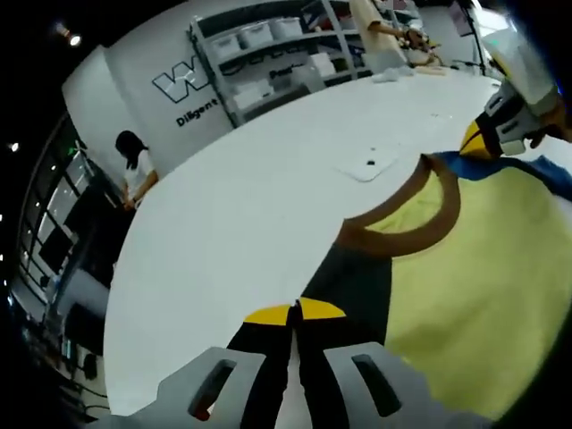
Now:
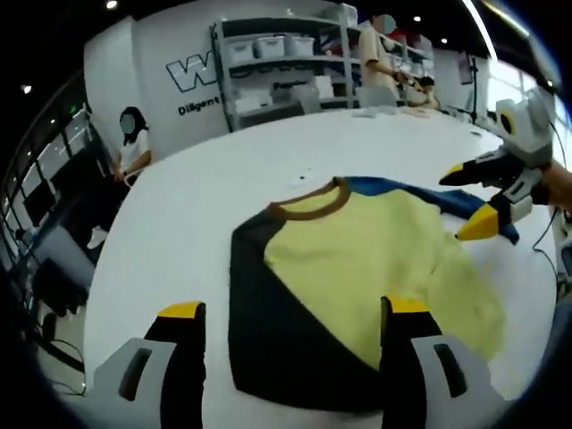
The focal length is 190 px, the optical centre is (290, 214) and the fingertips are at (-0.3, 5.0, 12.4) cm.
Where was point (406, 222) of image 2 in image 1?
[541, 216]
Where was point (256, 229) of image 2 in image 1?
[345, 288]
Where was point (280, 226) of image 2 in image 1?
[388, 275]
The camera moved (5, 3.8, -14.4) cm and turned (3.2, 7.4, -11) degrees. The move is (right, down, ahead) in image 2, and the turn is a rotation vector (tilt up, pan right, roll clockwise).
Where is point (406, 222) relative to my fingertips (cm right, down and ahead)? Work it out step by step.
Same point in image 1: (541, 216)
Lens distortion: too large to triangulate
Estimated depth ~ 22.8 cm
Right of the camera ~ 16.1 cm
Down from the camera ~ 1.1 cm
Offset = (right, down, depth) - fingertips = (16.1, 1.1, 22.8) - (-0.3, 5.0, 12.4) = (16.4, -3.9, 10.4) cm
Between the fingers? no
